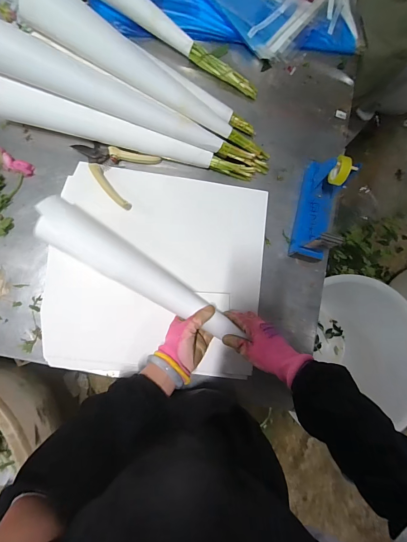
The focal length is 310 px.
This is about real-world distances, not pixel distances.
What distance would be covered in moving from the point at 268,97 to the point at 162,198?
337mm

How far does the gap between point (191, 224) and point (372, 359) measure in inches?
40.32

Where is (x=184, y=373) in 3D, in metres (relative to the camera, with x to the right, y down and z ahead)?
(-0.028, 0.151, 0.452)

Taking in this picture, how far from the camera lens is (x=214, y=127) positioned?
59.9 cm

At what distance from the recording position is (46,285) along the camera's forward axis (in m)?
0.562

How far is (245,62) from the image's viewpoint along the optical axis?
0.677m

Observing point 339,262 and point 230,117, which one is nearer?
point 230,117

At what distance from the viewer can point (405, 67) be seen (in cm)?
75.4

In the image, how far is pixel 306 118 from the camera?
0.689m

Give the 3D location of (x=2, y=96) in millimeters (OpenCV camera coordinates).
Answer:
(-343, -299, 524)

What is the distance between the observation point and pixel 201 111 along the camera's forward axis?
1.936 ft

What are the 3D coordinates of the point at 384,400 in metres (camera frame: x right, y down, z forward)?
(0.688, 0.493, 1.169)

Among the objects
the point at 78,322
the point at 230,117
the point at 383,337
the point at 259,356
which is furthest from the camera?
the point at 383,337

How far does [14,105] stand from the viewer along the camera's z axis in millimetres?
538

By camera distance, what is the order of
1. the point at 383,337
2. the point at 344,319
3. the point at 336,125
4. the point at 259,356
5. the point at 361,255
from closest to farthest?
1. the point at 259,356
2. the point at 336,125
3. the point at 383,337
4. the point at 344,319
5. the point at 361,255

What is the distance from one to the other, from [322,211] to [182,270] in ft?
1.009

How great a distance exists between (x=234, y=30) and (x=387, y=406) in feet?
4.283

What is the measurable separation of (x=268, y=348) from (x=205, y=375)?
0.561 ft

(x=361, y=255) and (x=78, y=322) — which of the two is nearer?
(x=78, y=322)

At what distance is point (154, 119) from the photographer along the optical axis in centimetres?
56.5

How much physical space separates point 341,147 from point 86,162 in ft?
1.809

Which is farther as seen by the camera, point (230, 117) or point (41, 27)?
point (230, 117)

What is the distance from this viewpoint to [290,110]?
26.97 inches
